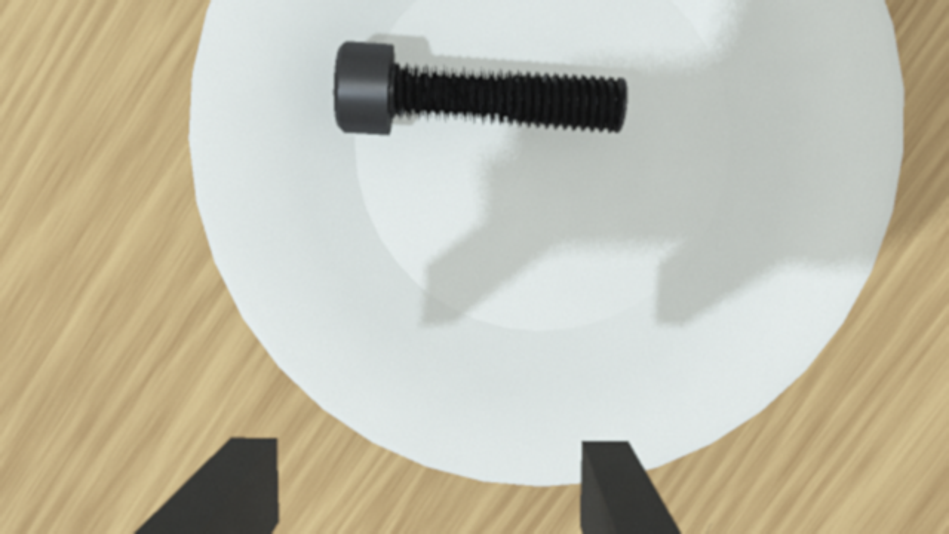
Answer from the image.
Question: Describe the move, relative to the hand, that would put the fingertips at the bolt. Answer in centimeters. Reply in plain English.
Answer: 1.7 cm to the right, 8.0 cm up and 6.7 cm forward, gripper frame.

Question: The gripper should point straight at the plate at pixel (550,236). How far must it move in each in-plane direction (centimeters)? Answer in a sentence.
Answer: The offset is 3.1 cm to the right and 4.1 cm up.

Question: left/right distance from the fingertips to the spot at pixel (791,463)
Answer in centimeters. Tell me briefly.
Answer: Should be 11.1 cm to the right.

